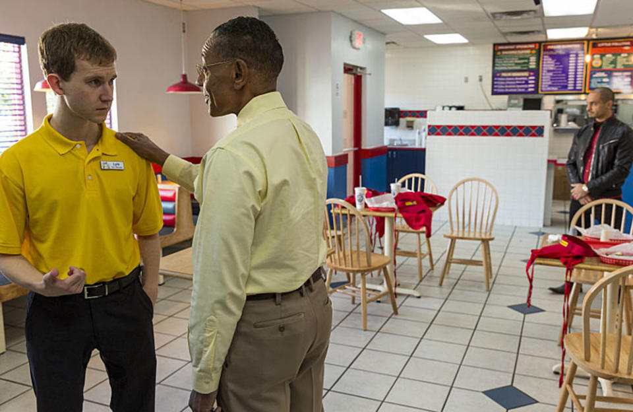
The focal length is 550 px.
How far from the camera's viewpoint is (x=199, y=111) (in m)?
6.83

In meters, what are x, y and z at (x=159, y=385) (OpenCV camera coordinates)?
(-0.87, 0.99, 3.02)

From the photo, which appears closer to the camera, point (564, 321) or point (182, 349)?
point (564, 321)

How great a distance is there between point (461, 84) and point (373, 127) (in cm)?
274

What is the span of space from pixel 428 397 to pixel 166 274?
1.53 meters

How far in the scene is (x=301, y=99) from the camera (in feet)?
22.5

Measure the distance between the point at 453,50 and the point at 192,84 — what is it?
6.30 metres

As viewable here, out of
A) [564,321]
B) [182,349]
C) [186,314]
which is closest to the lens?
[564,321]

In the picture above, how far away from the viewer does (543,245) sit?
3.09 m

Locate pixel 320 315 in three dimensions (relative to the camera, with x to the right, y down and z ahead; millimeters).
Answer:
(11, 282, 1418)

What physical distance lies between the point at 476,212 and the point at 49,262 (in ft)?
12.5

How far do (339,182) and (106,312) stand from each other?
5619 mm

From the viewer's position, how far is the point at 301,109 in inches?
272

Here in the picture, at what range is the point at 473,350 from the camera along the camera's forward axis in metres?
3.44

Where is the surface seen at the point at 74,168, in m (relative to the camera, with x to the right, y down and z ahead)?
(-0.67, -0.10, 1.52)

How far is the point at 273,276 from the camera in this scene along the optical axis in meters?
1.32

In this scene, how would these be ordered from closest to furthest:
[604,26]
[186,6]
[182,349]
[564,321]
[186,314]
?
[564,321] < [182,349] < [186,314] < [186,6] < [604,26]

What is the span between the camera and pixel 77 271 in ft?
4.59

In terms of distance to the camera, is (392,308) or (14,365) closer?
(14,365)

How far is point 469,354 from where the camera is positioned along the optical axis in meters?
3.38

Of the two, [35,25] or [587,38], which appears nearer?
[35,25]

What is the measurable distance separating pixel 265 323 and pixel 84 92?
2.61 ft

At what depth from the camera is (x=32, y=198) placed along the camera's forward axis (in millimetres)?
1468
